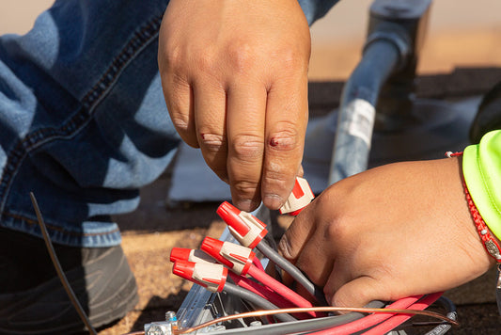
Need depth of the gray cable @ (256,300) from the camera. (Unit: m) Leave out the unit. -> 0.469
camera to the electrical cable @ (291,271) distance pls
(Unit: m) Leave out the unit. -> 0.485
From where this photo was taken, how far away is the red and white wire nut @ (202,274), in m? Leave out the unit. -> 0.446
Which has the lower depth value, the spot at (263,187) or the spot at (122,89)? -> spot at (263,187)
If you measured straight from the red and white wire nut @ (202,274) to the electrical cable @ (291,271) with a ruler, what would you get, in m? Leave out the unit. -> 0.068
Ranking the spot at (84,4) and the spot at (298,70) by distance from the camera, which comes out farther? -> spot at (84,4)
